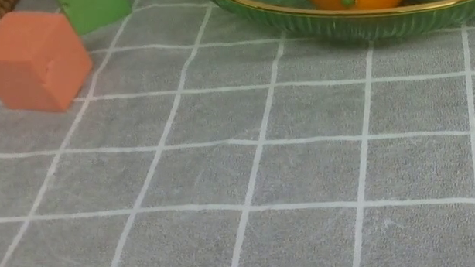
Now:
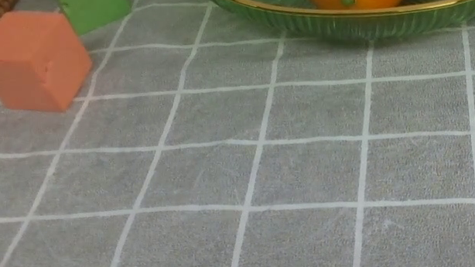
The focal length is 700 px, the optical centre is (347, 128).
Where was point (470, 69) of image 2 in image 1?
[470, 69]
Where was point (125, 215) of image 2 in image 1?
[126, 215]
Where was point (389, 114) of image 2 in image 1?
[389, 114]
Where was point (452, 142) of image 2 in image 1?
[451, 142]
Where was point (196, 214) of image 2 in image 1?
[196, 214]
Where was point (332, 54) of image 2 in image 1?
[332, 54]
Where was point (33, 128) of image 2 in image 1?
[34, 128]
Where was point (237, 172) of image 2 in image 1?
[237, 172]
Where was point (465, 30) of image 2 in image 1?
[464, 30]
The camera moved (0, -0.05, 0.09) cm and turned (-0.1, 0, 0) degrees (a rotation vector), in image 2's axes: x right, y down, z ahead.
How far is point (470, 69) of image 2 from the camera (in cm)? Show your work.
Same point in image 1: (470, 69)
Lens distortion: small
With the camera's turn undone = (470, 69) rotated by (0.1, 0, 0) degrees = (470, 68)
Shift in y = 68 − 69 = -1 px, too small to triangulate
Depth by eye ≈ 34.2 cm
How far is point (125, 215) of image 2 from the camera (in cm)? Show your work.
Same point in image 1: (126, 215)
Lens distortion: small
With the camera's turn undone = (126, 215) rotated by (0.1, 0, 0) degrees = (126, 214)
Shift in x = 126 − 125 = 1 px, too small to triangulate
Depth by eye ≈ 30.3 cm
